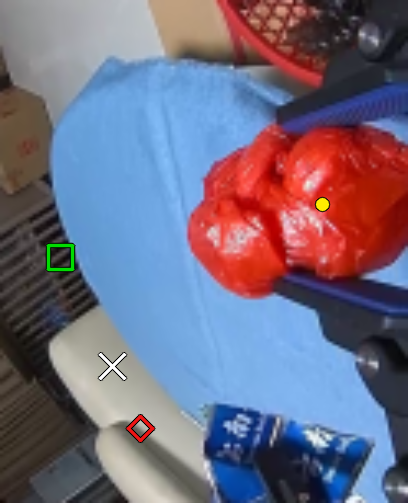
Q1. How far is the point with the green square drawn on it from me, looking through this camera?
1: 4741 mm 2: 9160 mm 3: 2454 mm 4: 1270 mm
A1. 3

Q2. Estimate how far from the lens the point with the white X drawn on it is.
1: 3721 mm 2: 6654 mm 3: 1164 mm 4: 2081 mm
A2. 3

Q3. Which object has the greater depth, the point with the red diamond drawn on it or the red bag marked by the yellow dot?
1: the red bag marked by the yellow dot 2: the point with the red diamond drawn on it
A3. 2

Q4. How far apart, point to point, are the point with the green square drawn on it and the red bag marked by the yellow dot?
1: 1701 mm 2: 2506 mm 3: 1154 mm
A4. 2

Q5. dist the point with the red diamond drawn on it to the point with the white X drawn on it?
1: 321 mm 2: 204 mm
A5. 2

